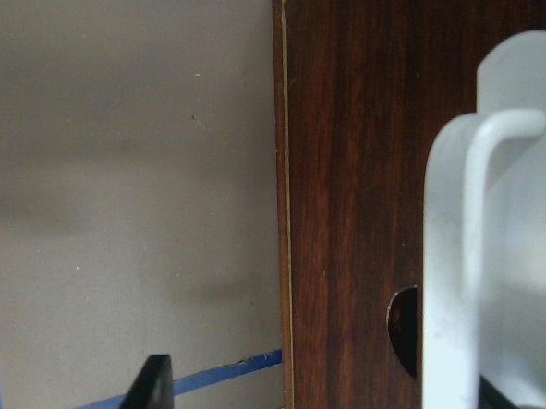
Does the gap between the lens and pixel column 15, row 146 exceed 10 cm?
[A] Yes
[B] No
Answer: A
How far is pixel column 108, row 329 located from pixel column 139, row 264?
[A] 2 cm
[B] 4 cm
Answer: B
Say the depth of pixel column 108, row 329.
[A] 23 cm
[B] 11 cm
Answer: A
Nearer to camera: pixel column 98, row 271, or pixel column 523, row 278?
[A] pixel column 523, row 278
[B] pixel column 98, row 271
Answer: A
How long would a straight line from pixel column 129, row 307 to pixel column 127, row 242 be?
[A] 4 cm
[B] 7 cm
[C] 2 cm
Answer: A
